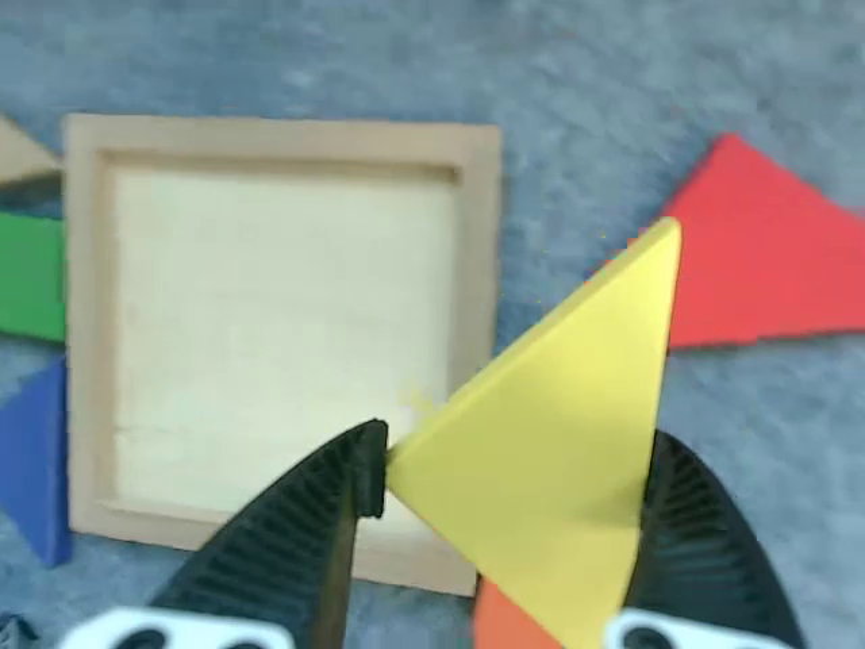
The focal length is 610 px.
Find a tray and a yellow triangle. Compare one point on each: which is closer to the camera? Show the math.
Tray: pixel (480, 271), depth ≈ 15.5 cm
Yellow triangle: pixel (554, 473), depth ≈ 10.9 cm
Compare the depths: 10.9 < 15.5
Closer to the camera: yellow triangle
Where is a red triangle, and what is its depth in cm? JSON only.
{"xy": [771, 271], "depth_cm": 14.4}
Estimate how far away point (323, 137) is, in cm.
15.8
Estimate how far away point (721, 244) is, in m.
0.146
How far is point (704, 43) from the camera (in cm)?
15.0
